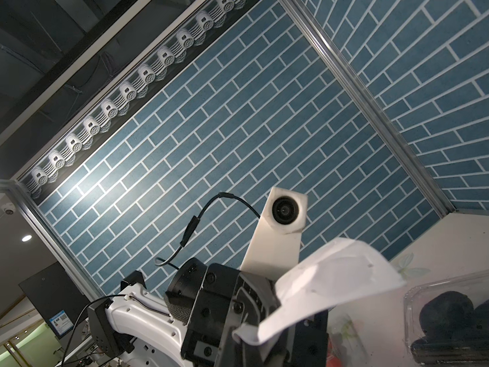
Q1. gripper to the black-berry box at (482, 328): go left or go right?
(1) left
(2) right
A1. 2

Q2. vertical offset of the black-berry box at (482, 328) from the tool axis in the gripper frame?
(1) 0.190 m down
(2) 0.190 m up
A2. 1

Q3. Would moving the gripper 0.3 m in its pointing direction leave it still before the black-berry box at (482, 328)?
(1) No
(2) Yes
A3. 1

